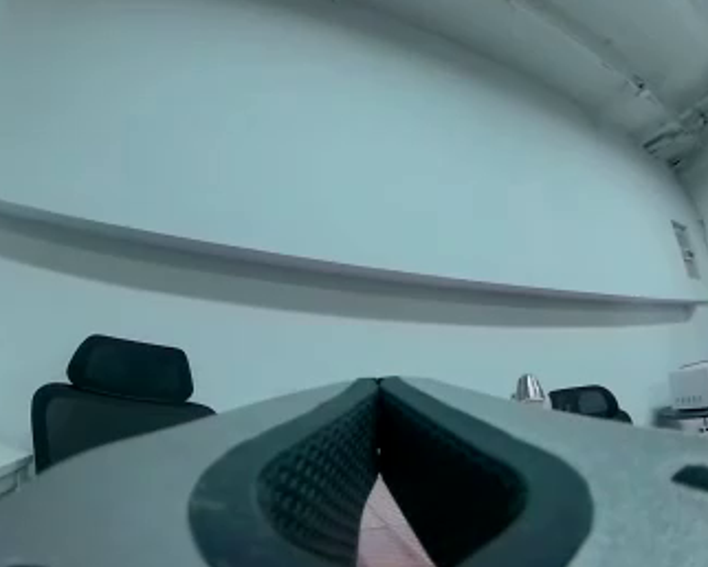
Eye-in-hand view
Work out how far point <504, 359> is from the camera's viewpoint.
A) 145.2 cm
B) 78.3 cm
A
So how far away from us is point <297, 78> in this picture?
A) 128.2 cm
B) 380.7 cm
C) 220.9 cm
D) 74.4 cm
A
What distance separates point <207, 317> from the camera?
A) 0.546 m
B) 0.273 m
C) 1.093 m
C
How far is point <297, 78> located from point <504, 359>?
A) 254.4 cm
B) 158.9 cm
B
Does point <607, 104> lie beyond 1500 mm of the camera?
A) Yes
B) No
A
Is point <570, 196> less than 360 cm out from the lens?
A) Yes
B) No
A
